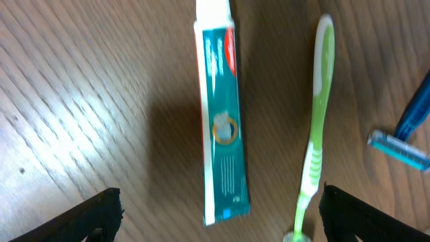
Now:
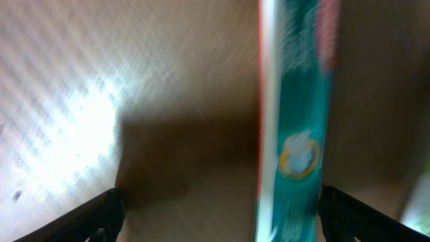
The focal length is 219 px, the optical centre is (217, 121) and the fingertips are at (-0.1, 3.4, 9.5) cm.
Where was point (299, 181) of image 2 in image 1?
[227, 146]
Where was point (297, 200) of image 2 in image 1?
[227, 160]
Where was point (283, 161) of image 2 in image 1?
[214, 133]
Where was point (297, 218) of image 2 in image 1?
[229, 174]
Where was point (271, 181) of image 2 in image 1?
[209, 147]
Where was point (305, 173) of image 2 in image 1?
[229, 141]
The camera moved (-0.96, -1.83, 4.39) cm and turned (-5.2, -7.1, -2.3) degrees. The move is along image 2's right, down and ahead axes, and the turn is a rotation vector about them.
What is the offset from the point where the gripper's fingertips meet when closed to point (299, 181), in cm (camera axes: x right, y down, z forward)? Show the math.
In image 1: (227, 146)
Lens distortion: small
Corrected for the turn = (227, 146) rotated by (5.2, 7.1, 2.3) degrees = (254, 127)
Disparity in y = 127 - 181 = -54 px
Pixels from centre = 127 - 121 = 6 px
Depth = (focal length * move down - pixels from centre * move ahead) / disparity = (219 * (-1.83) - 6 * 4.39) / (-54) = (-400.77 - 26.34) / (-54) = -427.11 / (-54) = 7.9 cm
Right of the camera = (x - centre x) * depth / focal length = (299 - 217) * 7.9 / 219 = 3.0 cm
Down from the camera = (y - centre y) * depth / focal length = (181 - 121) * 7.9 / 219 = 2.2 cm
From the fingertips = (right, down, depth) - fingertips = (3.0, 2.2, 7.9) - (-0.1, 3.4, 9.5) = (3.1, -1.2, -1.6) cm
Between the fingers? no
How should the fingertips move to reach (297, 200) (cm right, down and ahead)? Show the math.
In image 1: (227, 160)
Lens distortion: small
Corrected for the turn = (227, 160) rotated by (5.2, 7.1, 2.3) degrees = (253, 141)
Disparity in y = 141 - 200 = -59 px
Pixels from centre = 141 - 121 = 20 px
Depth = (focal length * move down - pixels from centre * move ahead) / disparity = (219 * (-1.83) - 20 * 4.39) / (-59) = (-400.77 - 87.8) / (-59) = -488.57 / (-59) = 8.3 cm
Right of the camera = (x - centre x) * depth / focal length = (297 - 217) * 8.3 / 219 = 3.0 cm
Down from the camera = (y - centre y) * depth / focal length = (200 - 121) * 8.3 / 219 = 3.0 cm
From the fingertips = (right, down, depth) - fingertips = (3.0, 3.0, 8.3) - (-0.1, 3.4, 9.5) = (3.1, -0.4, -1.2) cm
Between the fingers? maybe
